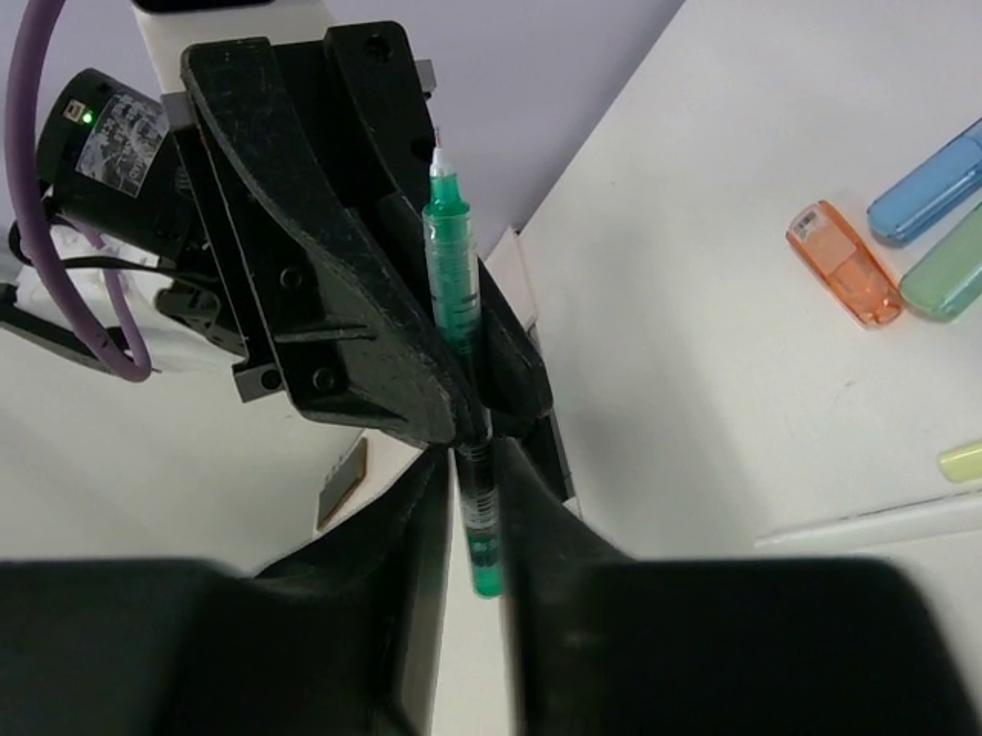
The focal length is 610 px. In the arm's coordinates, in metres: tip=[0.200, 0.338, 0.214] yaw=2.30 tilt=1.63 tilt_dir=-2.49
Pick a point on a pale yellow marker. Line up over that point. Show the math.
Pale yellow marker: at (959, 463)
Going straight down, the gripper lands at: (472, 450)
Offset right in the image ≈ 0.049 m
Offset up in the image ≈ 0.044 m (measured parallel to the ground, though from here the point appears below the landing spot)
Image right, in the arm's axes = (cos(yaw), sin(yaw)) = (cos(2.30), sin(2.30)) = (-0.666, 0.746)
Image up, in the arm's axes = (-sin(yaw), cos(yaw)) = (-0.746, -0.666)
Move = offset right × image right + offset up × image up = 0.049 × (-0.666, 0.746) + 0.044 × (-0.746, -0.666) = (-0.065, 0.007) m
New position = tip + move = (0.200, 0.338) + (-0.065, 0.007) = (0.135, 0.345) m
Distance to move = √((-0.065)² + 0.007²) = 0.065 m
Lined up before moving (within 0.02 m)? 0.065 ≥ 0.02, so no
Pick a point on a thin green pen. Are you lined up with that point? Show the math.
Thin green pen: at (451, 249)
Going straight down, the gripper lands at: (472, 450)
Offset right in the image ≈ 0.044 m (measured parallel to the ground, though from here the point appears left of the landing spot)
Offset up in the image ≈ 0.005 m
Image right, in the arm's axes = (cos(yaw), sin(yaw)) = (cos(2.30), sin(2.30)) = (-0.666, 0.746)
Image up, in the arm's axes = (-sin(yaw), cos(yaw)) = (-0.746, -0.666)
Move = offset right × image right + offset up × image up = 0.044 × (-0.666, 0.746) + 0.005 × (-0.746, -0.666) = (-0.033, 0.029) m
New position = tip + move = (0.200, 0.338) + (-0.033, 0.029) = (0.167, 0.367) m
Distance to move = √((-0.033)² + 0.029²) = 0.044 m
Lined up (within 0.02 m)? 0.044 ≥ 0.02, so no
